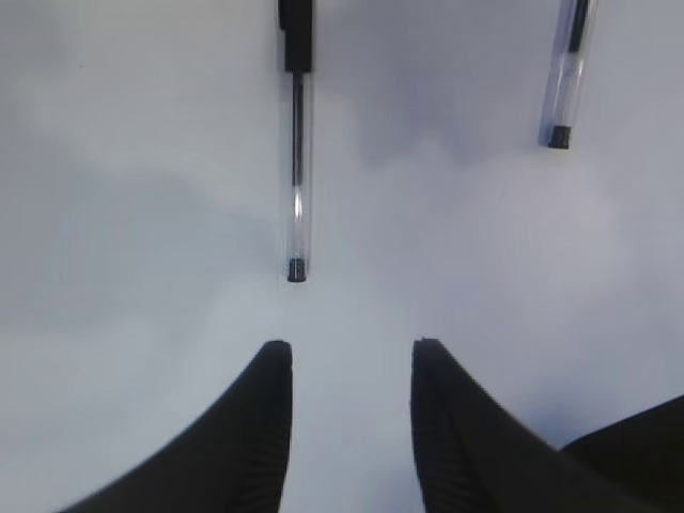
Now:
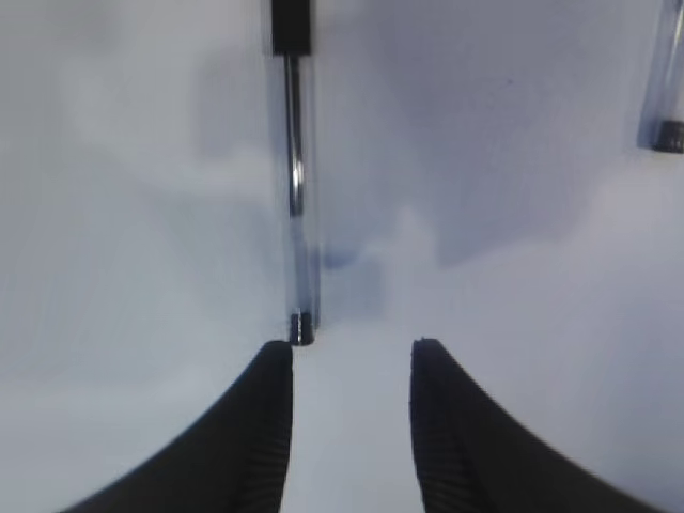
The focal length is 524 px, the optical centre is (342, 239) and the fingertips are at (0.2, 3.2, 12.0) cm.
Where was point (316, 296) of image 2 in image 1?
[308, 246]
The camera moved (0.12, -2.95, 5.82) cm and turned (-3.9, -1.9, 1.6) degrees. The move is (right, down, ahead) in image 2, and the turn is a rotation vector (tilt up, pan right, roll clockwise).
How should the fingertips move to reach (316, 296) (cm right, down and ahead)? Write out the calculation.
Match in image 1: (308, 246)
Lens distortion: small
Corrected for the turn = (308, 246) rotated by (3.9, 1.9, -1.6) degrees = (325, 211)
Parallax in y = 211 - 296 = -85 px
Pixels from centre = 211 - 239 = -28 px
Depth = (focal length * move down - pixels from centre * move ahead) / parallax = (524 * (-2.95) - (-28) * 5.82) / (-85) = (-1545.8 - (-162.96)) / (-85) = -1382.84 / (-85) = 16.3 cm
Right of the camera = (x - centre x) * depth / focal length = (316 - 342) * 16.3 / 524 = -0.8 cm
Down from the camera = (y - centre y) * depth / focal length = (296 - 239) * 16.3 / 524 = 1.8 cm
Offset = (right, down, depth) - fingertips = (-0.8, 1.8, 16.3) - (0.2, 3.2, 12.0) = (-1.0, -1.4, 4.3) cm
Would closing now pinch that exact spot? no
